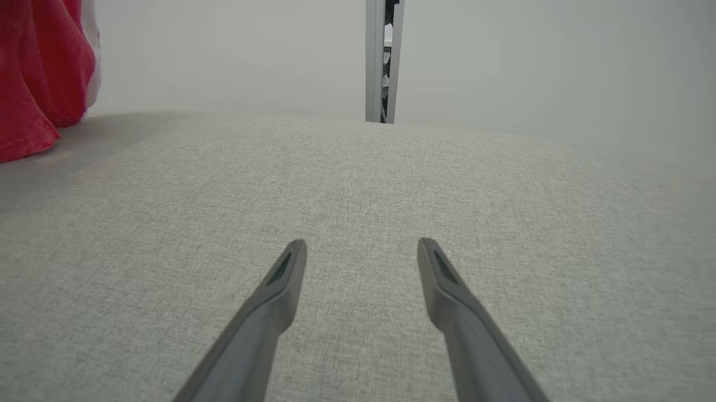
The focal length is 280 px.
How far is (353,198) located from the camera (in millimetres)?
203

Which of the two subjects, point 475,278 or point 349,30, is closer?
point 475,278

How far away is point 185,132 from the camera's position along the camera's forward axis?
29.8cm

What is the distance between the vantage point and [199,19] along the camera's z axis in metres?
0.535

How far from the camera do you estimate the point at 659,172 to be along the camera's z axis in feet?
0.844

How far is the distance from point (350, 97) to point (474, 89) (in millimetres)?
244

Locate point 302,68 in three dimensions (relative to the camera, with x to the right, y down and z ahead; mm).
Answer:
(-110, -268, 560)

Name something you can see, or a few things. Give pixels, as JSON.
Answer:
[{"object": "raised garment", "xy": [33, 72]}]

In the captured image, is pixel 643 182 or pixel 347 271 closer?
pixel 347 271

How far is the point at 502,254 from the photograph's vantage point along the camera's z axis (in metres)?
0.166

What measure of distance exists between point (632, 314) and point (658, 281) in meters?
0.039

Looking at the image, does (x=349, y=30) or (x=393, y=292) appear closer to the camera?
(x=393, y=292)

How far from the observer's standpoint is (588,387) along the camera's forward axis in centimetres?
11.1

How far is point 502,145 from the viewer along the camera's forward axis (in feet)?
0.952

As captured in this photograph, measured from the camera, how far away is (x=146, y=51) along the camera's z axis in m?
0.594

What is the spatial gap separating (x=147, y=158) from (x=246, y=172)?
10.5 centimetres

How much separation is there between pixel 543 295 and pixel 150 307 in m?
0.202

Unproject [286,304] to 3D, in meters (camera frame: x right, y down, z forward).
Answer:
(-0.020, 0.030, 0.080)
